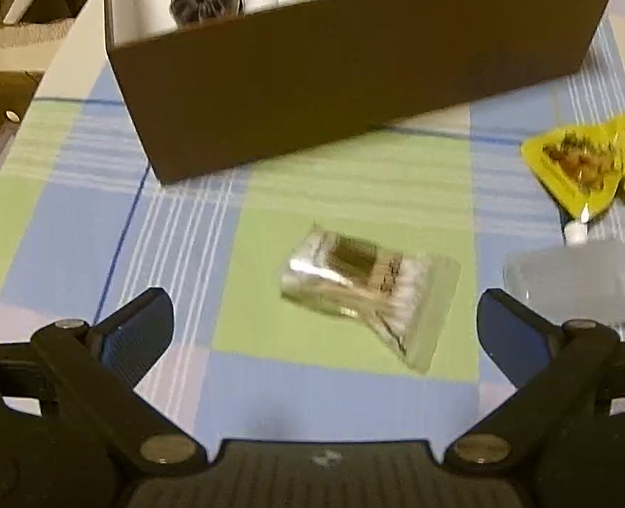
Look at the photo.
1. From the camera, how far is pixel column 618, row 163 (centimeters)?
Roughly 31.3 centimeters from the viewpoint.
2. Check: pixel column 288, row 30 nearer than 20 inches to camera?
Yes
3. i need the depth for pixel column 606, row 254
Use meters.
It's 0.277 meters away.
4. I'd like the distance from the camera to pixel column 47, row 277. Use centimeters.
Looks like 30.3 centimeters.
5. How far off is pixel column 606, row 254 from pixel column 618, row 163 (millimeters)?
About 78 millimeters, straight-line.
